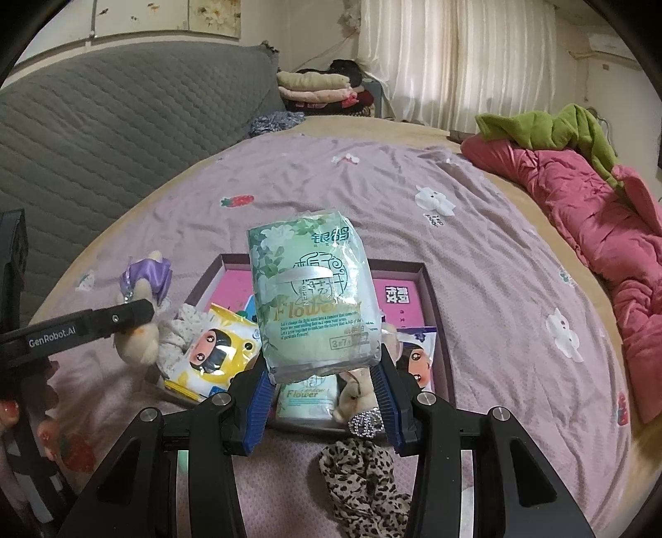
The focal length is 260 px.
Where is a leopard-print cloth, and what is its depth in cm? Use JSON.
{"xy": [364, 480], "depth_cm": 14.8}
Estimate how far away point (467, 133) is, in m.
1.012
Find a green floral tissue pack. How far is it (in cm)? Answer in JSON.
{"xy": [315, 298], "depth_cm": 10.5}
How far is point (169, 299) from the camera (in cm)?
32.1
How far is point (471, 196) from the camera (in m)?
0.516
